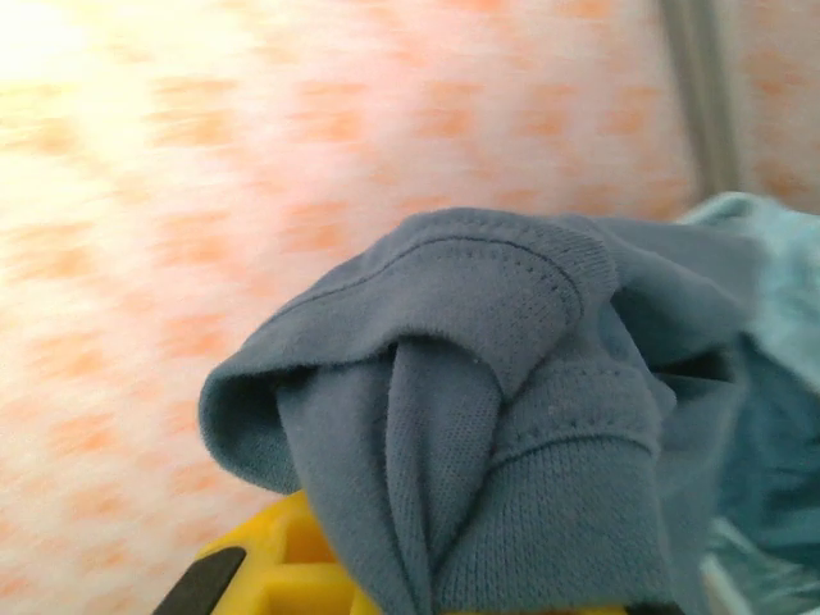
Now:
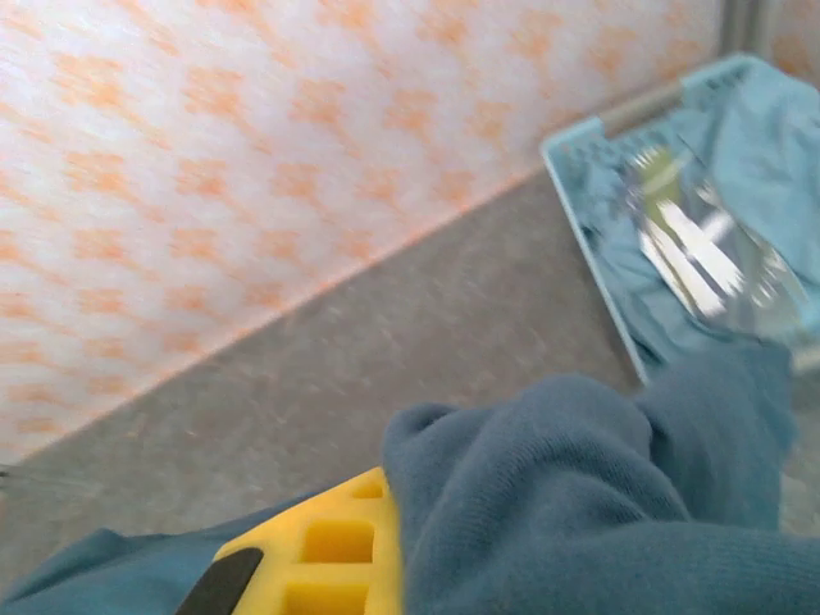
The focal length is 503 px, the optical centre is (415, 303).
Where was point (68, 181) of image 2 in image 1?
[53, 451]
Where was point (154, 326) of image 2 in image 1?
[164, 568]
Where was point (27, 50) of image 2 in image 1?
[0, 345]
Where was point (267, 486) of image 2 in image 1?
out of view
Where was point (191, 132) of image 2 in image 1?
[176, 377]
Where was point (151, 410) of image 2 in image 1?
out of view
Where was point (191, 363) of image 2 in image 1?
hidden
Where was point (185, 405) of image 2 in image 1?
out of view
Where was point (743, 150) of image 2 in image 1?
[768, 293]
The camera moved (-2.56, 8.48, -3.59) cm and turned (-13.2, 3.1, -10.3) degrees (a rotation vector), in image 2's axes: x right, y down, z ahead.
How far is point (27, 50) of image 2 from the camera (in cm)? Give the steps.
Same point in image 1: (0, 345)
Lens distortion: small
With the camera's turn undone = (0, 345) rotated by (13.2, -3.1, 10.3) degrees = (-50, 145)
Shift in y = 145 - 50 = 95 px
Pixels from centre = 145 - 303 = -158 px
Depth = (focal length × move down - pixels from centre × move ahead) / shift = (503 × 8.48 - (-158) × (-3.59)) / 95 = (4265.44 - 567.22) / 95 = 3698.22 / 95 = 38.9 cm
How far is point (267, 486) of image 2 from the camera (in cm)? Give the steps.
Same point in image 1: out of view, so can't triangulate
Depth ≈ 57.5 cm
